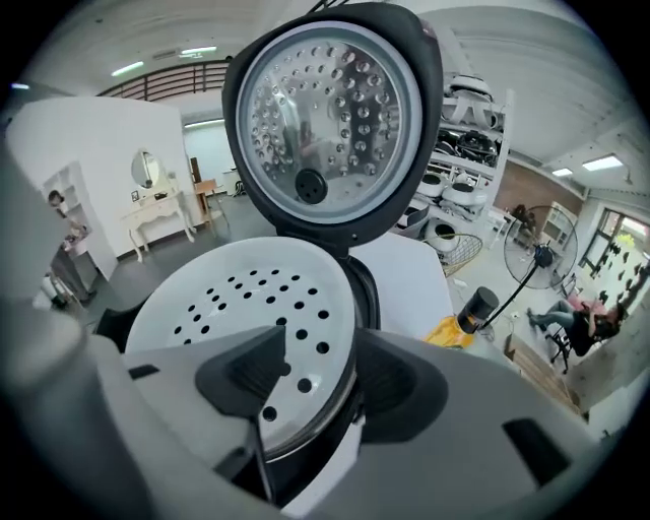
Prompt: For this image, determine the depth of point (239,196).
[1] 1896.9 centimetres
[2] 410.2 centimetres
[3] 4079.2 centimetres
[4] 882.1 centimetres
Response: [2] 410.2 centimetres

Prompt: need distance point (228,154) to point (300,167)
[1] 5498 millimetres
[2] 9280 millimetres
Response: [1] 5498 millimetres

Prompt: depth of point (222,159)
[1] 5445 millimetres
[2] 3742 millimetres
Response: [2] 3742 millimetres

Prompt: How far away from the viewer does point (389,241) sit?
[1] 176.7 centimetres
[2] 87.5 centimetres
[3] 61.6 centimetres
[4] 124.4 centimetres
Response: [3] 61.6 centimetres

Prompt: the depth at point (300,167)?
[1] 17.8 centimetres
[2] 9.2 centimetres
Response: [1] 17.8 centimetres

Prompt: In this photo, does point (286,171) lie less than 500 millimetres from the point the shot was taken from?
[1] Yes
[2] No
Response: [1] Yes

